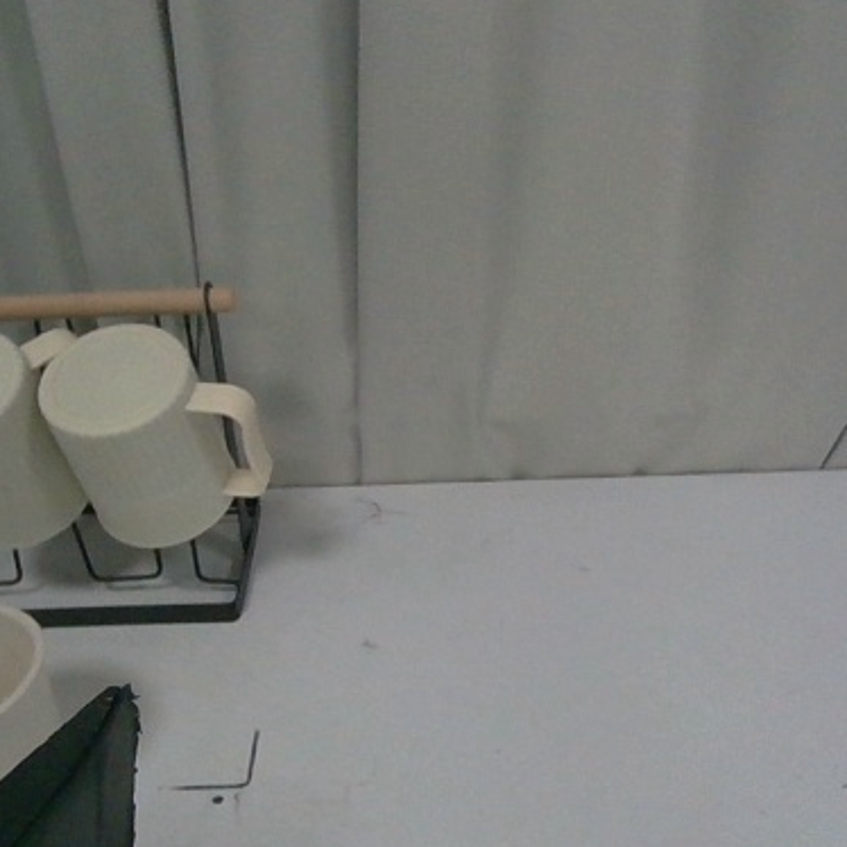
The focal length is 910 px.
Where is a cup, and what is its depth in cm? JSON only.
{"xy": [130, 411], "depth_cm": 42.3}
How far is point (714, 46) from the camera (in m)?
0.480
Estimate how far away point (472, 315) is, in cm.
56.5
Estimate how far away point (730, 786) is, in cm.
41.6
